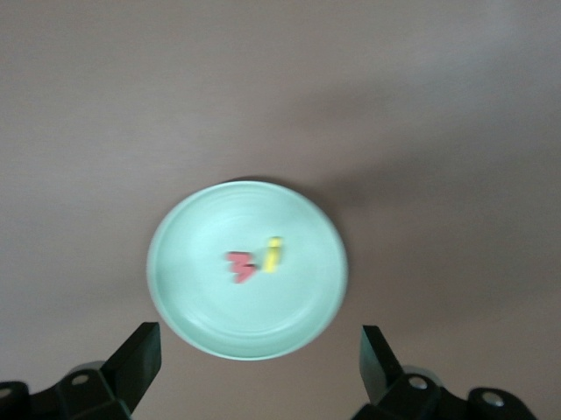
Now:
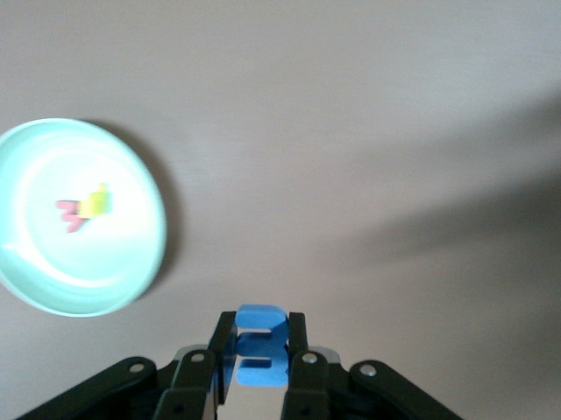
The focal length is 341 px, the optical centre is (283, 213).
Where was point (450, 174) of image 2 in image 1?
out of view
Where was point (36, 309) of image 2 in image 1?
[192, 350]
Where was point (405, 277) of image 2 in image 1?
[533, 320]
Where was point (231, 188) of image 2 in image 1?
[402, 245]
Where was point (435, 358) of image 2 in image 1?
[546, 382]
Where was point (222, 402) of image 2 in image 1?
on the gripper
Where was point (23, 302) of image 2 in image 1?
[179, 344]
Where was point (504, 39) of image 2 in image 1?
out of view
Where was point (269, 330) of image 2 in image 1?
moved
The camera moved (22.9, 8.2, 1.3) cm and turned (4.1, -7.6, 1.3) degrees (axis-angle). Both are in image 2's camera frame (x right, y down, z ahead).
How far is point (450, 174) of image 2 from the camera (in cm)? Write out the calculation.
Same point in image 1: out of view, so can't triangulate
Depth by eye ≈ 31.2 cm
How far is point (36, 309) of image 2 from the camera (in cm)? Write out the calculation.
Same point in image 1: (192, 350)
Lens distortion: small
Without the rotation = (192, 350) rotated by (-4.1, 7.6, -1.3) degrees = (240, 377)
Disparity in x = 240 - 36 = 204 px
Pixels from centre = 240 - 283 = -43 px
Depth = (focal length * move right - pixels from centre * move ahead) / disparity = (341 * 22.9 - (-43) * 1.3) / 204 = (7808.9 - (-55.9)) / 204 = 7864.8 / 204 = 38.6 cm
